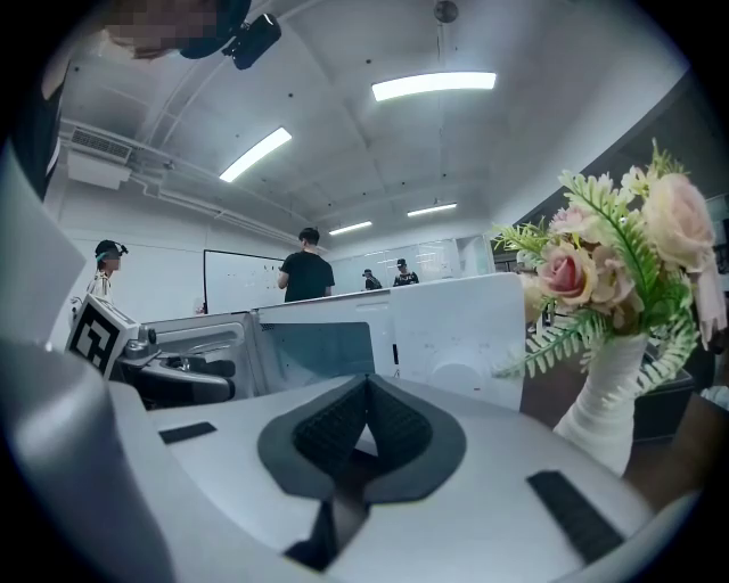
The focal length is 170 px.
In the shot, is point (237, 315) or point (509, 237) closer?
point (509, 237)

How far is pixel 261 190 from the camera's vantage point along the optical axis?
3.40 meters

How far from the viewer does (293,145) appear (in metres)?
2.39

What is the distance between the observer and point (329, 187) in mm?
3940

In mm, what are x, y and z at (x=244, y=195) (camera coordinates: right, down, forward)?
(-2723, -2115, 3048)

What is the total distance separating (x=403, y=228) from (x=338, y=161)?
9.609 feet

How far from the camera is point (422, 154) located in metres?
3.08

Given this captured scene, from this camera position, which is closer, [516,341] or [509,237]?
[516,341]

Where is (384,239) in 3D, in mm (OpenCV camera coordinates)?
(569, -1681, 5525)

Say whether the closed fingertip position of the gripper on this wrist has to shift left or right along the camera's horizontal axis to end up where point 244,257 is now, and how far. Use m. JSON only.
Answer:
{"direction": "left", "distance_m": 1.559}

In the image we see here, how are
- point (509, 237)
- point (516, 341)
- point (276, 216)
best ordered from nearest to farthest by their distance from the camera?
point (516, 341) < point (509, 237) < point (276, 216)

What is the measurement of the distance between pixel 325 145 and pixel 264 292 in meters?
2.81

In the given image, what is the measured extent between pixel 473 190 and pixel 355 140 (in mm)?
3790

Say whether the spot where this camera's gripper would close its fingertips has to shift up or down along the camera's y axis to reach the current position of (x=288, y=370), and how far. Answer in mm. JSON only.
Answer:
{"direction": "down", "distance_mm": 139}

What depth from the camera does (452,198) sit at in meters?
4.68

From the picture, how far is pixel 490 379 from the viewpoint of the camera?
9.5 cm

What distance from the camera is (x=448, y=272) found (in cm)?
500.3

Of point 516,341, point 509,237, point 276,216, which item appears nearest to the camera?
point 516,341

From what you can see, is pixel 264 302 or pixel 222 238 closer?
pixel 264 302

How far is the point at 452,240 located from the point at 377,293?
18.240 ft

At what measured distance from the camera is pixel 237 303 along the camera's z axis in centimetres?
180.6

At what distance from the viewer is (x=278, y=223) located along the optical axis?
3.99 m

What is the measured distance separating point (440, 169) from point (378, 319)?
4.89 m

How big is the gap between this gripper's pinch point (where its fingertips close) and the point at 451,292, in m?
0.08

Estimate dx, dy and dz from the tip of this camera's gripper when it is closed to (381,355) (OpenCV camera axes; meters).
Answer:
(0.022, 0.019, 0.076)

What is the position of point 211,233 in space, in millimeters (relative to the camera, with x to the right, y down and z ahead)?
(-3033, -1102, 2578)

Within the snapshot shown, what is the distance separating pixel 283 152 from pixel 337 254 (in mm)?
3792
